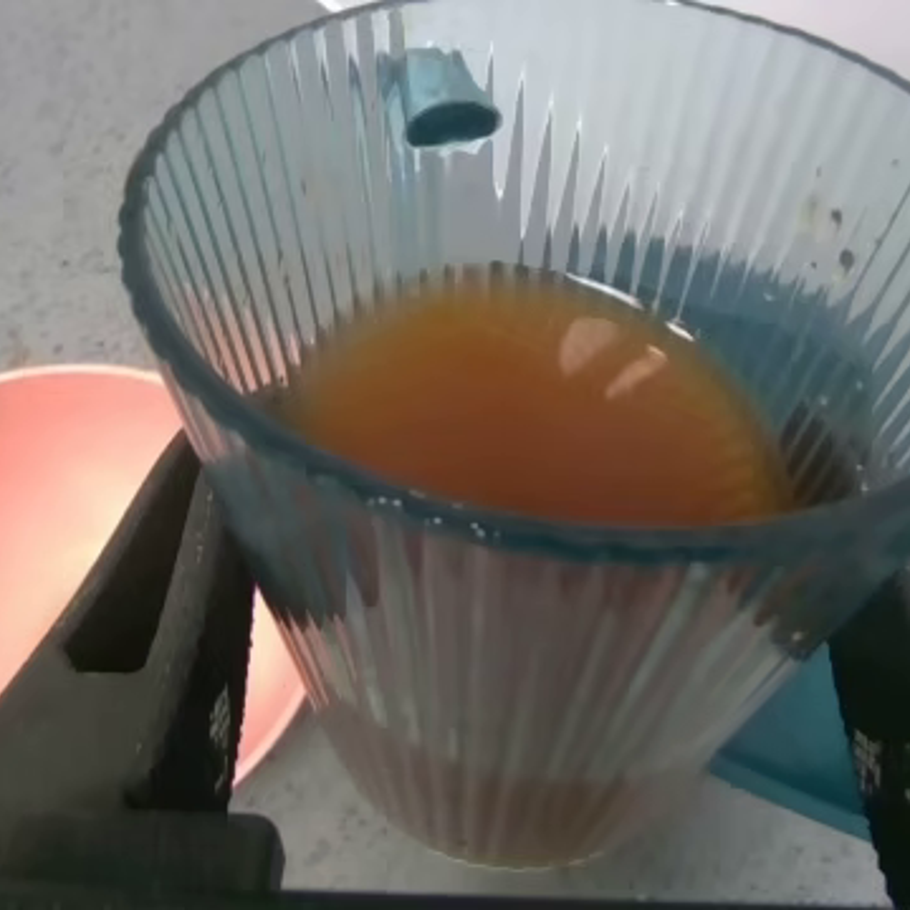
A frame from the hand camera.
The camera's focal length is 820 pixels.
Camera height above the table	302 millimeters
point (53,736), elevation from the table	222 millimeters
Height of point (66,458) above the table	41 millimeters
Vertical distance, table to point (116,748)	224 millimeters
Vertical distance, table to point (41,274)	0 millimeters
